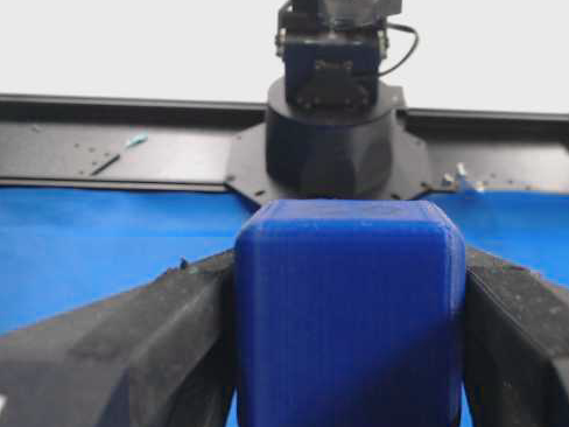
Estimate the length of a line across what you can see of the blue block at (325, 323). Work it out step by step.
True size ≈ 4.1 cm
Edges: (236, 323), (456, 323)
Apparent size = 456 - 236 = 220 px
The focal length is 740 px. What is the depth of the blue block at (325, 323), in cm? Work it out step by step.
Depth = focal length * true size / apparent size = 740 * 4.1 / 220 = 13.8 cm
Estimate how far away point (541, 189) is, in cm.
77.5
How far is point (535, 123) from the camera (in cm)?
86.9
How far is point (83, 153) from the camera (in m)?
0.80
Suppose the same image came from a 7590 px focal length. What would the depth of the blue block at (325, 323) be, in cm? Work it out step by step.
Depth = focal length * true size / apparent size = 7590 * 4.1 / 220 = 141.4 cm
